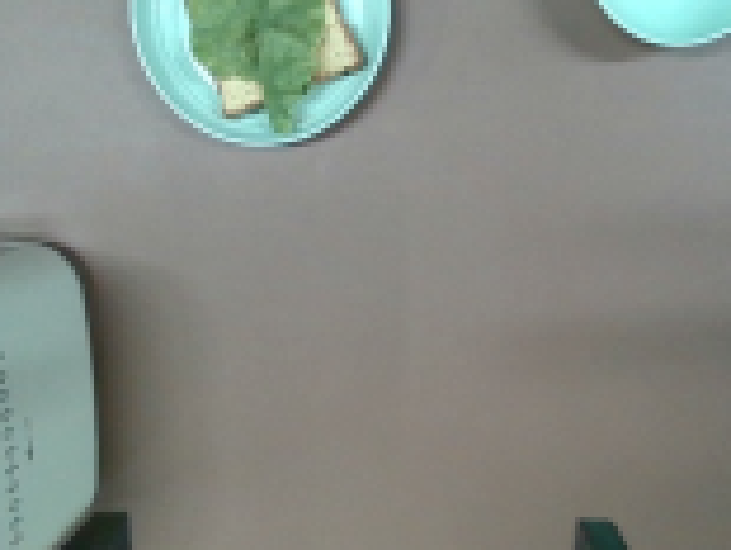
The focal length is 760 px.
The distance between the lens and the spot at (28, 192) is 0.642 meters.
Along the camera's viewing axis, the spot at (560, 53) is 0.574 meters out.
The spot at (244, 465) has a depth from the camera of 0.667 meters.
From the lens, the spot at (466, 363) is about 0.627 meters away.
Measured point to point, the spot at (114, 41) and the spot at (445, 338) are 0.358 meters apart.
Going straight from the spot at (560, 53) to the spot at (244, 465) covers 0.433 meters.
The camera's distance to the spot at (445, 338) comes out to 0.625 meters.
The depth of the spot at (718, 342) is 0.600 meters.
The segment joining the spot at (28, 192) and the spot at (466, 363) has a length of 0.393 meters.
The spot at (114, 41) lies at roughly 0.611 meters from the camera.
